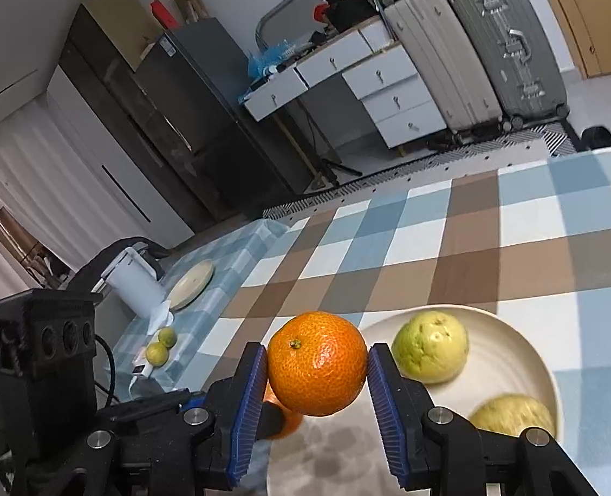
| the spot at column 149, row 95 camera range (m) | 2.12 |
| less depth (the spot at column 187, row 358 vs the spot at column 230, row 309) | spot at column 230, row 309 |
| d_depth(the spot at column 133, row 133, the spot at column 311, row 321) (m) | 2.43 |
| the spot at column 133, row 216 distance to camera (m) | 3.38 |
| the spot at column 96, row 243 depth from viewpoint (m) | 2.99 |
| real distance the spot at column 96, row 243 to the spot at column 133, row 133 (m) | 1.24 |
